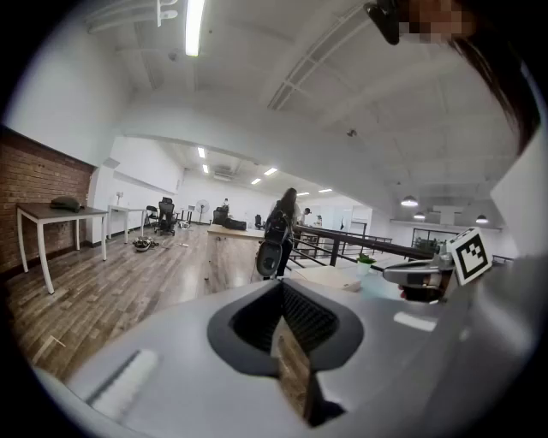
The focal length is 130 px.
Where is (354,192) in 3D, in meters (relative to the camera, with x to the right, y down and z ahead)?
(2.410, -0.817, 3.636)

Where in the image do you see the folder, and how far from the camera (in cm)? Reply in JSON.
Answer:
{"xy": [330, 275], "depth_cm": 61.4}

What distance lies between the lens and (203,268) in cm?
197.3

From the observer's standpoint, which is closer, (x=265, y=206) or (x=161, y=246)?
(x=161, y=246)

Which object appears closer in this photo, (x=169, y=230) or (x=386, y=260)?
(x=169, y=230)

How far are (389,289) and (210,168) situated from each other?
6.032m

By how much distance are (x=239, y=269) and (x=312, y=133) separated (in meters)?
3.394

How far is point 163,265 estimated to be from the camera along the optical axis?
163.1 centimetres

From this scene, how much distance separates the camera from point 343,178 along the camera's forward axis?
3340 mm

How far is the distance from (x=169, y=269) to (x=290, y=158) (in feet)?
10.114

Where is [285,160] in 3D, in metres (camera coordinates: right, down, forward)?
(0.191, -1.247, 2.635)

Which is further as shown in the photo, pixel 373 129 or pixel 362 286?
pixel 373 129

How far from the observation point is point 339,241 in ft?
4.406

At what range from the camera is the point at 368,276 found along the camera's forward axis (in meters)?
0.748

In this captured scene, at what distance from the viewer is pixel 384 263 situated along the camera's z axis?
15.107 feet

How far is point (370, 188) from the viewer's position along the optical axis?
12.627 feet

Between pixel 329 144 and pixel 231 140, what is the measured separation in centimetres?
233.4

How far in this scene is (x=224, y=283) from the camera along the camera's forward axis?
5.562ft
